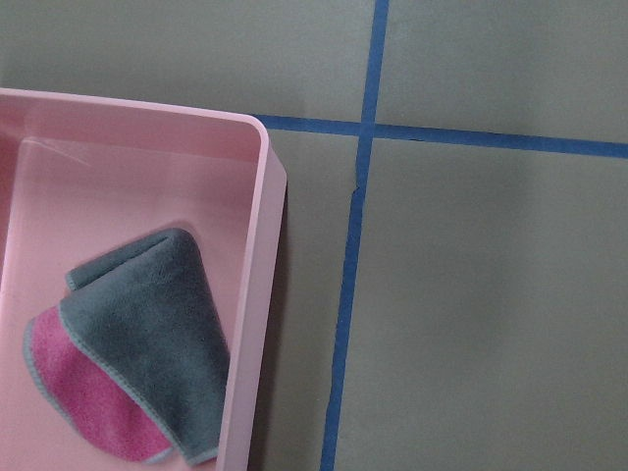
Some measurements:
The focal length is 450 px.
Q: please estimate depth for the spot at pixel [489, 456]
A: roughly 32.4 centimeters
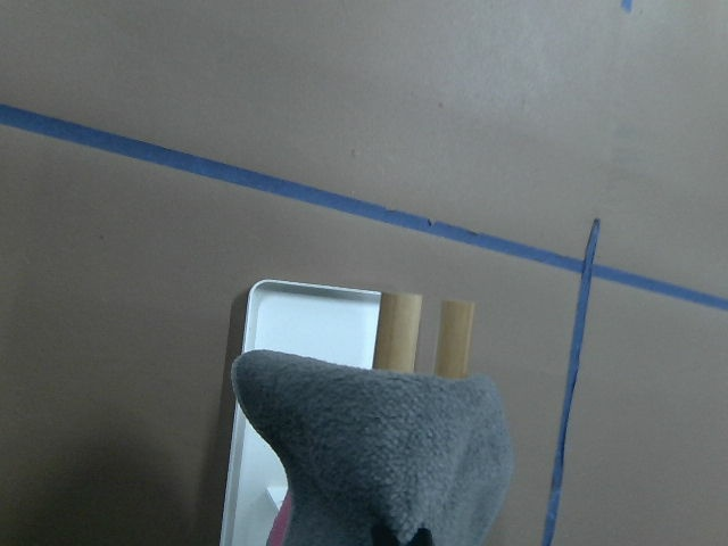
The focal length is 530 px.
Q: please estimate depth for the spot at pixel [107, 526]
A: roughly 27.9 centimeters
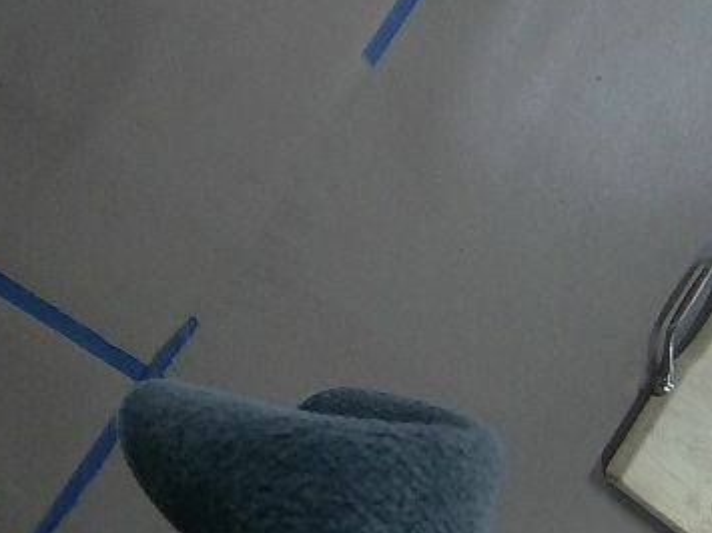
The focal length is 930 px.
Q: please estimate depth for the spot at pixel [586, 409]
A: roughly 55.2 centimeters
